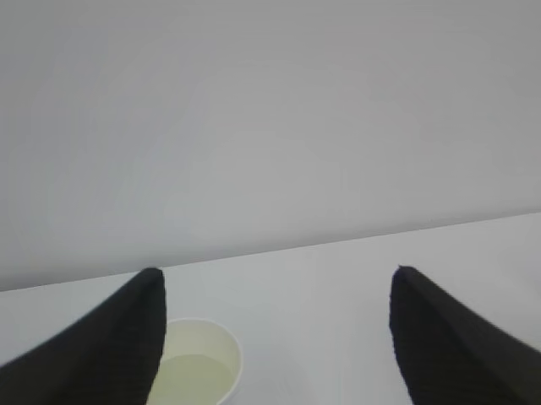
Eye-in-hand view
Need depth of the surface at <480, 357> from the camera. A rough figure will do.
Seen from the camera, the surface at <480, 357> lies at a depth of 7 centimeters.
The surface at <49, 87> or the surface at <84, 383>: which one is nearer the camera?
Of the surface at <84, 383> and the surface at <49, 87>, the one nearer the lens is the surface at <84, 383>.
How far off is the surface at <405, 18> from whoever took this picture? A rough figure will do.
The z-distance from the camera to the surface at <405, 18> is 51 centimeters.
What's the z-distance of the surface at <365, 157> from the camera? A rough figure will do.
The surface at <365, 157> sits 59 centimeters from the camera.
